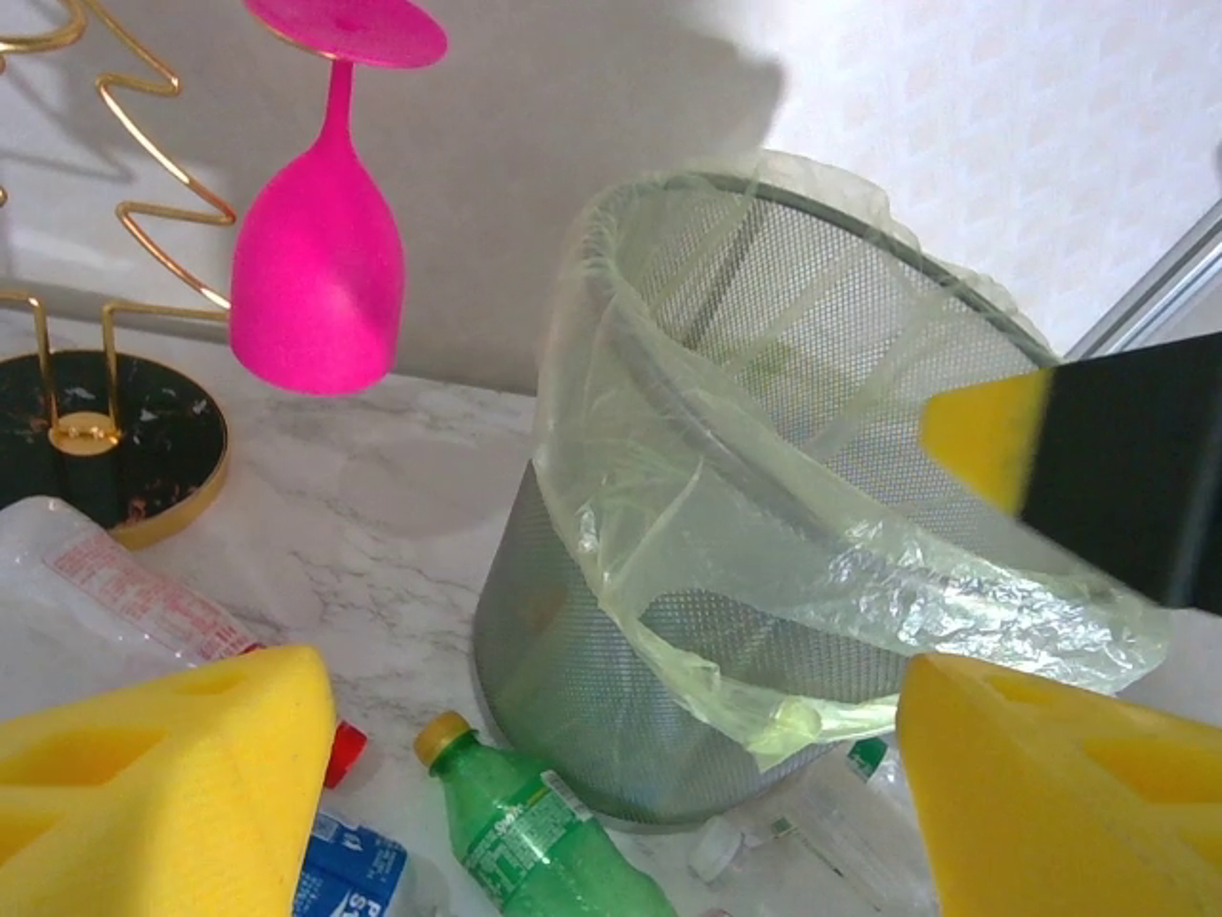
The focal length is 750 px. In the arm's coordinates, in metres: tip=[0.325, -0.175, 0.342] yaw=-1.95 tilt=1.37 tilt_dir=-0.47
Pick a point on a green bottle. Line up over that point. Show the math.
Green bottle: at (531, 845)
Going straight down, the gripper lands: below the picture
Gap right in the picture ~ 0.071 m
Gap up in the picture ~ 0.084 m
Picture right, in the arm's axes = (cos(yaw), sin(yaw)) = (cos(-1.95), sin(-1.95)) = (-0.370, -0.929)
Picture up, in the arm's axes = (-sin(yaw), cos(yaw)) = (0.929, -0.370)
Move = gap right * picture right + gap up * picture up = 0.071 * (-0.370, -0.929) + 0.084 * (0.929, -0.370) = (0.052, -0.097) m
New position = tip + move = (0.325, -0.175) + (0.052, -0.097) = (0.377, -0.272) m
Distance to move = sqrt(0.052**2 + (-0.097)**2) = 0.110 m
Lined up before moving (within 0.02 m)? 0.110 >= 0.02, so no
